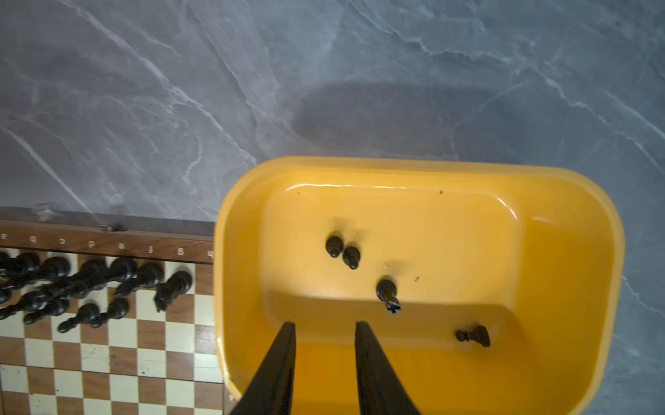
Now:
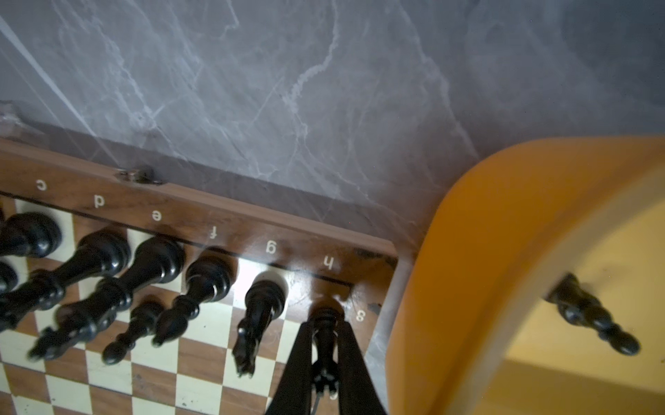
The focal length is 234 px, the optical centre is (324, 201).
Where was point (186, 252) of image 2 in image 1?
[137, 263]
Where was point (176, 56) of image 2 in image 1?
[130, 168]
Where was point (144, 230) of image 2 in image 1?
[115, 255]
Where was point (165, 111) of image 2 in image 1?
[126, 194]
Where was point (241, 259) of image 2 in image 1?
[166, 261]
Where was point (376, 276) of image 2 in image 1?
hidden
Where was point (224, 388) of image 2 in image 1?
[167, 352]
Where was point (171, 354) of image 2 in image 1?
[133, 334]
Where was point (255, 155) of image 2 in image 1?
[172, 207]
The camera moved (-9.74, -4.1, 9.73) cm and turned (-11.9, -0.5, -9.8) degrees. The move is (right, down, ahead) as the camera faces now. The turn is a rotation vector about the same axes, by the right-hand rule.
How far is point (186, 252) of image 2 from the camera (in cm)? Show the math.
Same point in image 1: (137, 263)
Lens distortion: small
With the camera's turn undone = (137, 263) rotated by (11.9, 0.5, 9.8) degrees = (140, 182)
Parallax in y = 182 - 252 = -70 px
Pixels from centre = 182 - 201 = -19 px
Depth = (focal length × move down - pixels from centre × move ahead) / parallax = (234 × (-4.1) - (-19) × 9.73) / (-70) = (-959.4 - (-184.87)) / (-70) = -774.53 / (-70) = 11.1 cm
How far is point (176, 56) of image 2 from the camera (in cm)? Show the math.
Same point in image 1: (130, 168)
Lens distortion: small, but non-square pixels can throw off triangulation
Depth by eye ≈ 9.6 cm
